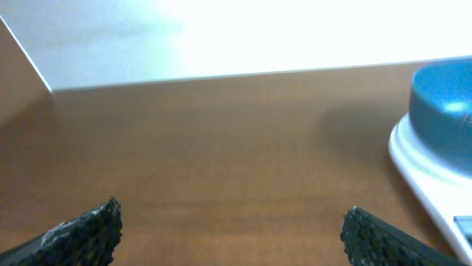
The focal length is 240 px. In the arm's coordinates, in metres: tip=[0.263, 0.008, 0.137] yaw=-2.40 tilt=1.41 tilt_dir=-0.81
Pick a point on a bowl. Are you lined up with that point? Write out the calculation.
Bowl: pixel (441, 83)
Spot straight below the gripper: below the picture
Error right in the picture ≈ 0.247 m
Error up in the picture ≈ 0.220 m
Picture right, in the arm's axes = (cos(yaw), sin(yaw)) = (cos(-2.40), sin(-2.40)) = (-0.737, -0.675)
Picture up, in the arm's axes = (-sin(yaw), cos(yaw)) = (0.675, -0.737)
Move = error right × picture right + error up × picture up = 0.247 × (-0.737, -0.675) + 0.220 × (0.675, -0.737) = (-0.034, -0.329) m
Goal = tip + move = (0.263, 0.008) + (-0.034, -0.329) = (0.229, -0.321) m
Length of the move = √((-0.034)² + (-0.329)²) = 0.331 m
Lined up (within 0.02 m)? 0.331 ≥ 0.02, so no
